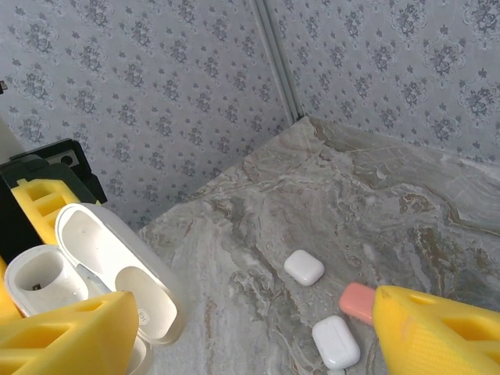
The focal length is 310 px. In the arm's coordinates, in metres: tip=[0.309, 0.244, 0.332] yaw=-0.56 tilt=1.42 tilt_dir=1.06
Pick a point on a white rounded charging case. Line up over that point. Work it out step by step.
White rounded charging case: pixel (99, 257)
Going straight down, the gripper lands: below the image
Offset right in the image ≈ -0.050 m
Offset up in the image ≈ 0.018 m
Image right, in the arm's axes = (cos(yaw), sin(yaw)) = (cos(-0.56), sin(-0.56)) = (0.847, -0.531)
Image up, in the arm's axes = (-sin(yaw), cos(yaw)) = (0.531, 0.847)
Move = offset right × image right + offset up × image up = -0.050 × (0.847, -0.531) + 0.018 × (0.531, 0.847) = (-0.033, 0.042) m
Goal = tip + move = (0.309, 0.244) + (-0.033, 0.042) = (0.276, 0.286) m
Length of the move = √((-0.033)² + 0.042²) = 0.053 m
Lined up before moving (within 0.02 m)? 0.053 ≥ 0.02, so no
